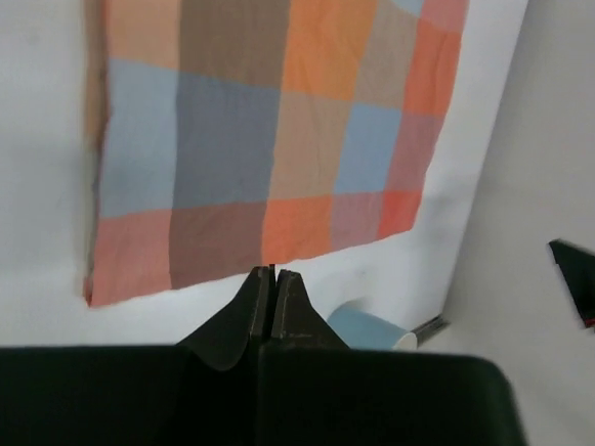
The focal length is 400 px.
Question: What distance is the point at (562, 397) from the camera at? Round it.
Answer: 80 cm.

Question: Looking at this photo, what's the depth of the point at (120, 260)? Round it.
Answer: Roughly 29 cm.

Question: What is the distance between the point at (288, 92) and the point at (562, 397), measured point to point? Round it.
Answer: It comes to 84 cm.

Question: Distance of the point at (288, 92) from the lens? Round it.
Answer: I'd say 36 cm.

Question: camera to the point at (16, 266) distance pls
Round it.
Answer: 25 cm, roughly.

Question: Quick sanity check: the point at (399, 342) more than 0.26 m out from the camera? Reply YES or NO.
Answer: YES

